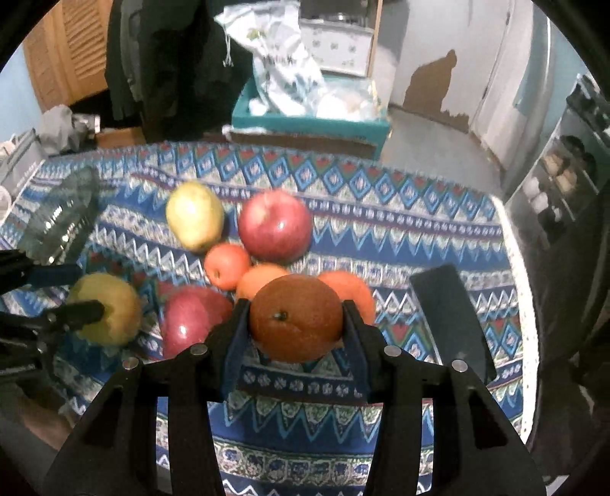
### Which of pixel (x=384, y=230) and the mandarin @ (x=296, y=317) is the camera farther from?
pixel (x=384, y=230)

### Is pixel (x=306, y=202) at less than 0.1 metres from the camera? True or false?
False

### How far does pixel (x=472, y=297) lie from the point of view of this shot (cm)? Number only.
21.9

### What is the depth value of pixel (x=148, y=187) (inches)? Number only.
10.6

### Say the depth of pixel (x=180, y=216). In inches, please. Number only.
8.3

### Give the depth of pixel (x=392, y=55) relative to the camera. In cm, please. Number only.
69.8

